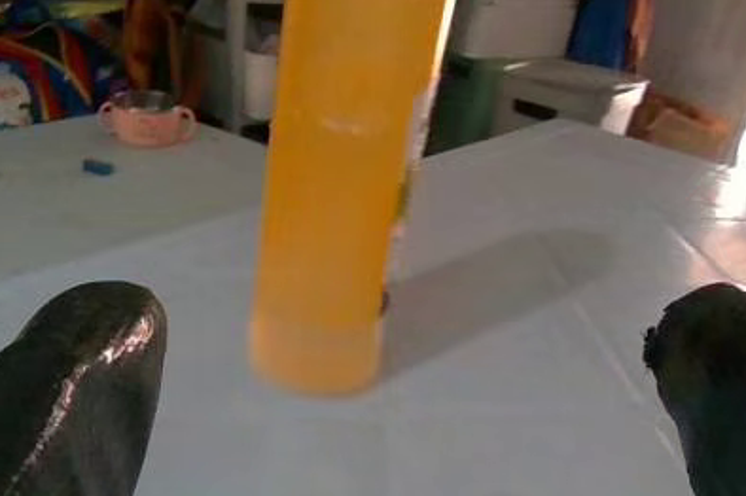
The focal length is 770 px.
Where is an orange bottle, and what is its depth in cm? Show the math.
Pixel: (341, 142)
Opposite edges: (274, 97), (426, 129)
Size in the image = sqrt((426 - 274)^2 + (129 - 97)^2) = 155 px
True size ≈ 5.1 cm
Distance from the camera = focal length * true size / size in the image = 770 * 5.1 / 155 = 25.3 cm
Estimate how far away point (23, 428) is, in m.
0.067
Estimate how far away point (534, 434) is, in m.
0.284
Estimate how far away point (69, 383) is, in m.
0.074
